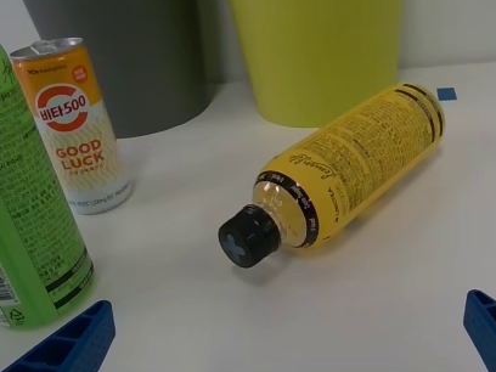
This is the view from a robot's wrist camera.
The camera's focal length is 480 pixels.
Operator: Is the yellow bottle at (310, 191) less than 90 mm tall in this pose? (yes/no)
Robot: yes
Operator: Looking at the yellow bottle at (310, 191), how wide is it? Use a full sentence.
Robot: The true width of the yellow bottle at (310, 191) is 60 mm.
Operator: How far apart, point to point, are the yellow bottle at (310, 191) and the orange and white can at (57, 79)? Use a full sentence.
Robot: The vector from the yellow bottle at (310, 191) to the orange and white can at (57, 79) has a length of 199 mm.
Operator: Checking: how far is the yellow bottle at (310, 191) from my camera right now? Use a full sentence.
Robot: The estimated depth of the yellow bottle at (310, 191) from the camera is 281 mm.
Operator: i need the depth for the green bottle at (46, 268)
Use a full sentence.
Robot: The z-distance from the camera to the green bottle at (46, 268) is 270 mm.
